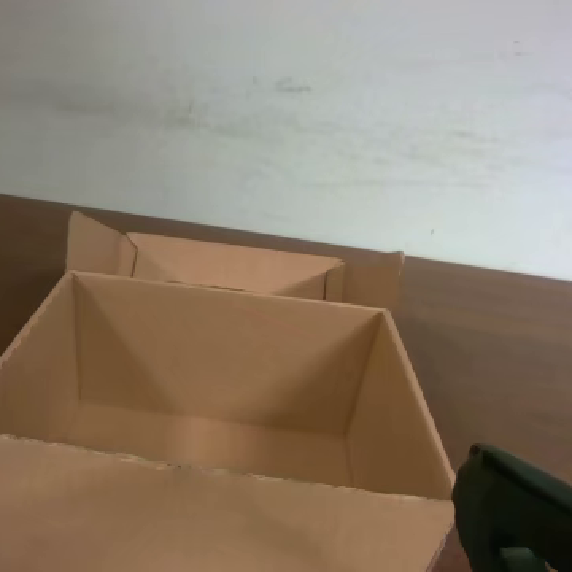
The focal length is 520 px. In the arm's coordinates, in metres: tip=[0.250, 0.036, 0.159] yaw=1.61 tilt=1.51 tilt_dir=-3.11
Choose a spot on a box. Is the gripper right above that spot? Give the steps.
Box: pixel (191, 428)
Going straight down, the gripper lands: below the picture
Error right in the picture ≈ 0.000 m
Error up in the picture ≈ 0.185 m
Picture right, in the arm's axes = (cos(yaw), sin(yaw)) = (cos(1.61), sin(1.61)) = (-0.039, 0.999)
Picture up, in the arm's axes = (-sin(yaw), cos(yaw)) = (-0.999, -0.039)
Move = error right * picture right + error up * picture up = 0.000 * (-0.039, 0.999) + 0.185 * (-0.999, -0.039) = (-0.185, -0.007) m
Goal = tip + move = (0.250, 0.036) + (-0.185, -0.007) = (0.065, 0.029) m
Distance to move = sqrt((-0.185)^2 + (-0.007)^2) = 0.185 m
Lined up (within 0.02 m)? 0.185 >= 0.02, so no
